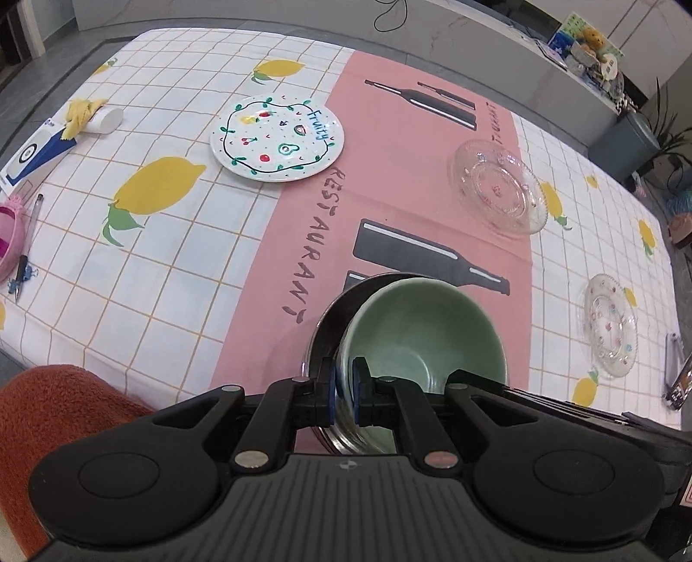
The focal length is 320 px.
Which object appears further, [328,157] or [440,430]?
[328,157]

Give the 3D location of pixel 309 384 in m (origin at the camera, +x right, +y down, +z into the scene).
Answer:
(-0.013, 0.033, 0.108)

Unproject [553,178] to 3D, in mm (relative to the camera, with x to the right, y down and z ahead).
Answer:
(330, -177, 416)

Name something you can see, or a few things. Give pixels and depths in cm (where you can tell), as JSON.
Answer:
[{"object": "orange seat", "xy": [56, 415]}, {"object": "pale green bowl", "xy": [422, 333], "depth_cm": 18.6}, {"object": "white fruit-painted plate", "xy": [277, 138], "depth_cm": 31.7}, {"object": "clear glass dish", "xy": [498, 186]}, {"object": "lemon-print tablecloth", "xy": [173, 260], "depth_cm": 25.7}, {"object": "phone", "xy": [671, 357]}]

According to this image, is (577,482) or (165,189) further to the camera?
(165,189)

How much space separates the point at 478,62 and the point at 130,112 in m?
1.430

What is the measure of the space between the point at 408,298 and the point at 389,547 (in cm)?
13.9

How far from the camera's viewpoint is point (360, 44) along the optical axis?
111.4 centimetres

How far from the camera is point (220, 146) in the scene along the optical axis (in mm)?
294

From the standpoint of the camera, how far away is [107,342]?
0.718 ft

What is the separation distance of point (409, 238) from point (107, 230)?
1.001ft

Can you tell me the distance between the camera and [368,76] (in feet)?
1.311

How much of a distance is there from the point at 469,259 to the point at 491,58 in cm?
135.2

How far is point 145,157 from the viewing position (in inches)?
11.23

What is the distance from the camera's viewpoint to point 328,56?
0.402 meters

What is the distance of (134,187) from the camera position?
10.70 inches

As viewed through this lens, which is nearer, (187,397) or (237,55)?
(187,397)

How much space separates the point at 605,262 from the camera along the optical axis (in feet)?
1.270
